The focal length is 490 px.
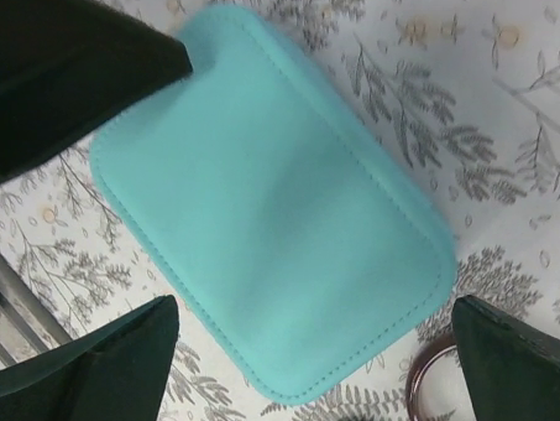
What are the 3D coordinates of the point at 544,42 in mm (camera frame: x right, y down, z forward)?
(118, -75, 212)

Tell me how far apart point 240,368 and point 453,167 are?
0.454ft

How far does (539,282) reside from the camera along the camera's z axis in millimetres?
222

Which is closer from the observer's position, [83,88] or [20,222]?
[83,88]

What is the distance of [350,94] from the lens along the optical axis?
9.57 inches

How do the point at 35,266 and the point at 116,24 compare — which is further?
the point at 35,266

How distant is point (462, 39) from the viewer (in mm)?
223

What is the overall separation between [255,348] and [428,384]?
0.326ft

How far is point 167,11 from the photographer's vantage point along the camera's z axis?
271 mm

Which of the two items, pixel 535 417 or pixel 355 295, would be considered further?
pixel 355 295

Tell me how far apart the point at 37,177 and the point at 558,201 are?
0.30 meters

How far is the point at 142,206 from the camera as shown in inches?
8.77

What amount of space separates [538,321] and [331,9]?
0.18 m

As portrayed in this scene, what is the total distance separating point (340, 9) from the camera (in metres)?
0.24

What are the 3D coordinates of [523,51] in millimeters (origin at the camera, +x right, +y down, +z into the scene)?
(110, -72, 215)

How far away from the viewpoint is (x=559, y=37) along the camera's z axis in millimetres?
209

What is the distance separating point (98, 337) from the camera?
0.11m

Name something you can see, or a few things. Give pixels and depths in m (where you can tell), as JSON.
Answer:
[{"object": "thin reddish-brown bangle", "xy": [415, 375]}, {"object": "rounded teal stitched case", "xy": [271, 207], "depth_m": 0.203}]
